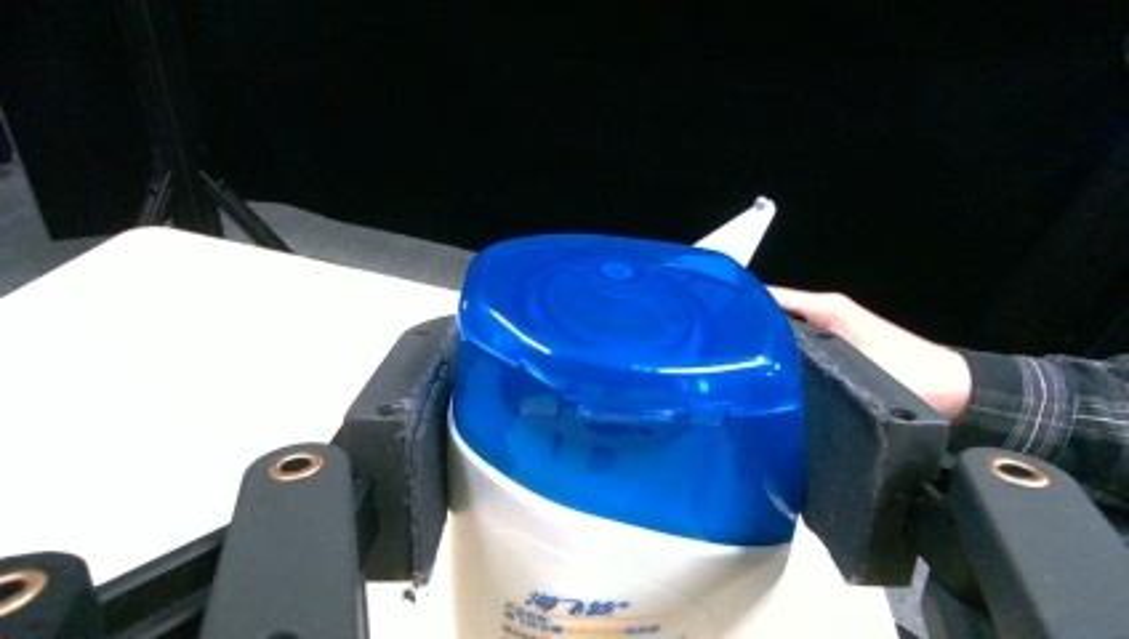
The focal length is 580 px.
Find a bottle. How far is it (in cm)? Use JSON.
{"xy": [624, 451], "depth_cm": 7.2}
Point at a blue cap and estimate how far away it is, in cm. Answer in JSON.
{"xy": [629, 390], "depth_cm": 7.2}
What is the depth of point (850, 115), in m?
1.162
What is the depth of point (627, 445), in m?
0.072
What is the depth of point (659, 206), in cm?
134.6
